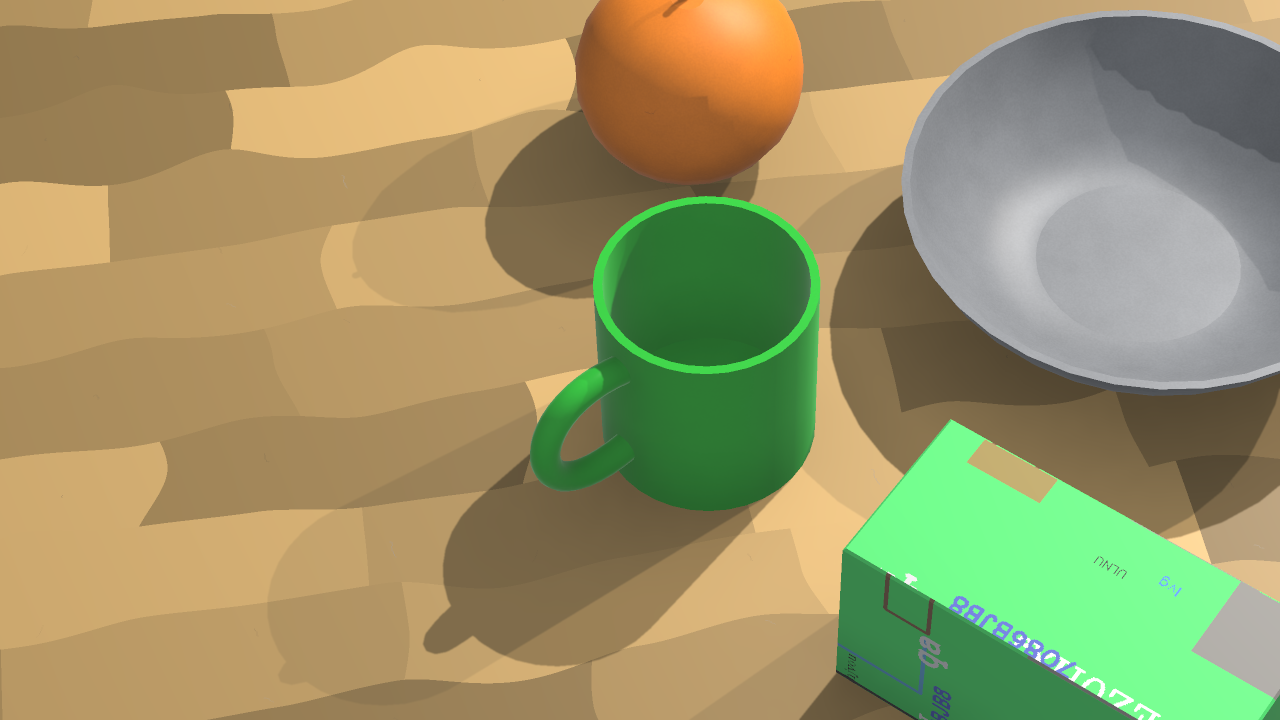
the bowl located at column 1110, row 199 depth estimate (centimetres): 101
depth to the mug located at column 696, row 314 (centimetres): 96
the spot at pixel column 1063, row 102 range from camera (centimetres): 102
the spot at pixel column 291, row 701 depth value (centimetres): 90
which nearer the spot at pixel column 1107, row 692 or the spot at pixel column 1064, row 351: spot at pixel column 1107, row 692
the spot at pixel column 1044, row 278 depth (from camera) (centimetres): 99
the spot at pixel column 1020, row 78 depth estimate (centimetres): 101
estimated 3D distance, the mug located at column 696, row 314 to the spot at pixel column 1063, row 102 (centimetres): 16
